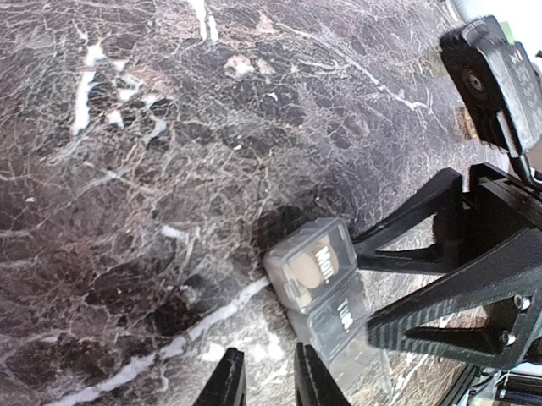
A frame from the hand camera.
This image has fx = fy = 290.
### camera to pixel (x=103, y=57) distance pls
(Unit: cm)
9.3 cm.

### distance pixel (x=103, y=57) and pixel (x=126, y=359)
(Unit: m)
0.117 m.

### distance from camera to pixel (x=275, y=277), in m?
0.116 m.

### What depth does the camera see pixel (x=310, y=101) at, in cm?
15.1 cm.

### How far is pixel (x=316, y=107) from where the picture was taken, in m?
0.153 m.

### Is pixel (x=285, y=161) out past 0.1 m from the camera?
Yes.

